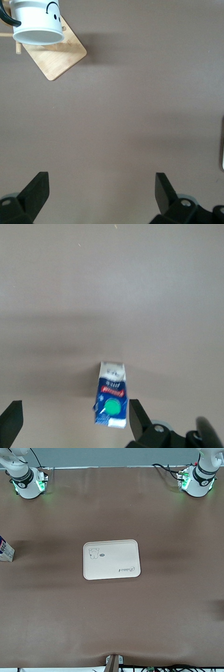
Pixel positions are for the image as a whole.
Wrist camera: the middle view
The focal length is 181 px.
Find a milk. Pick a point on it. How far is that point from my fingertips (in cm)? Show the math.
Where the fingertips would meet: at (76, 402), depth ≈ 16.4 cm
Milk: at (113, 395), depth ≈ 41.8 cm
Ahead = object depth - fingertip depth = 41.8 - 16.4 = 25.4 cm
Right of the fingertips ≈ 6.9 cm
Down from the fingertips ≈ 7.5 cm
Distance = √(ahead² + right² + down²) = √(25.4² + 6.9² + 7.5²) = 27.4 cm
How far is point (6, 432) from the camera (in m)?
0.12
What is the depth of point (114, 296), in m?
0.55
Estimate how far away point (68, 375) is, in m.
0.61
